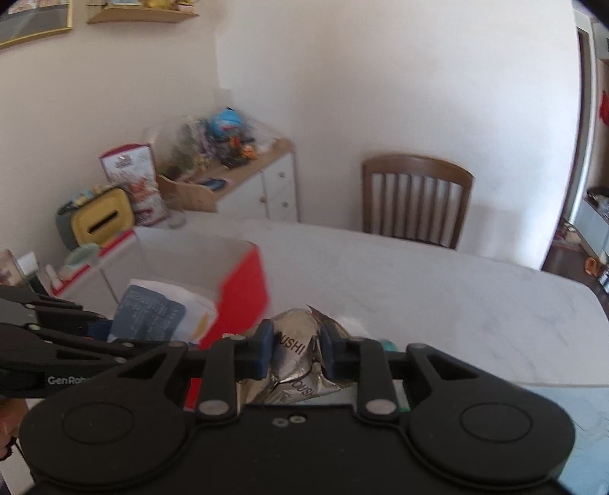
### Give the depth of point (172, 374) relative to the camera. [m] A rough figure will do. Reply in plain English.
0.07 meters from the camera.

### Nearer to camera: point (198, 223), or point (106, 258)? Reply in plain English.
point (106, 258)

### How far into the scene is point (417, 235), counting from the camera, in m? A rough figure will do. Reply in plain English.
Roughly 1.14 meters.

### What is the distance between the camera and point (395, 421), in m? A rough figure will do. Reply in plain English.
Somewhere near 0.05 meters.

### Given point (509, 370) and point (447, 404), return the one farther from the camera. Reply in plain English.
Point (509, 370), I'd say.

